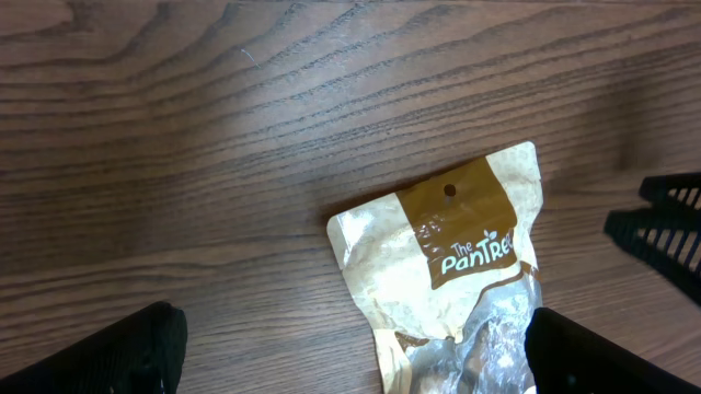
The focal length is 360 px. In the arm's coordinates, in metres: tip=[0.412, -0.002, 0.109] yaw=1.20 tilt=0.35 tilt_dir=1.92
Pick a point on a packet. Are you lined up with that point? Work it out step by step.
Packet: at (432, 244)
Going straight down, the gripper lands at: (295, 212)
Gap right in the image ≈ 0.068 m
Gap up in the image ≈ -0.013 m
Image right, in the arm's axes = (cos(yaw), sin(yaw)) = (cos(1.20), sin(1.20)) = (0.362, 0.932)
Image up, in the arm's axes = (-sin(yaw), cos(yaw)) = (-0.932, 0.362)
Move = gap right × image right + gap up × image up = 0.068 × (0.362, 0.932) + (-0.013) × (-0.932, 0.362) = (0.037, 0.059) m
New position = tip + move = (0.412, -0.002) + (0.037, 0.059) = (0.449, 0.057) m
Distance to move = √(0.037² + 0.059²) = 0.070 m
Lined up (within 0.02 m)? 0.070 ≥ 0.02, so no
